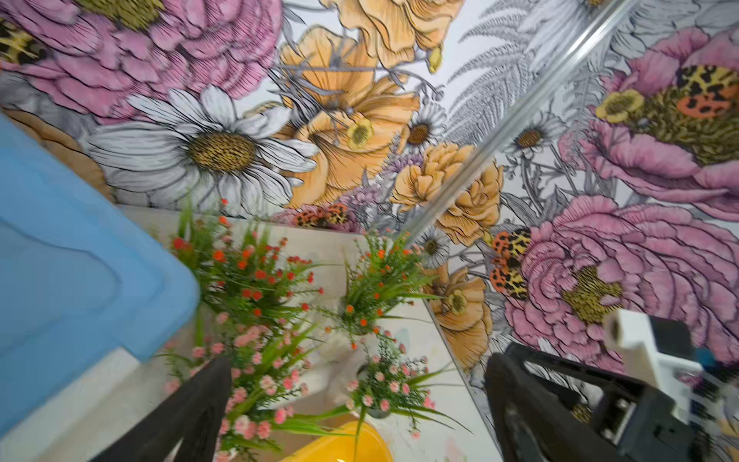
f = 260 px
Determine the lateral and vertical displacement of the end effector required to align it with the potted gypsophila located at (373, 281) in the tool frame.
19 mm to the right, then 183 mm down
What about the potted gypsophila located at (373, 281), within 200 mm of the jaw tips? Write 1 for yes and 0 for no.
0
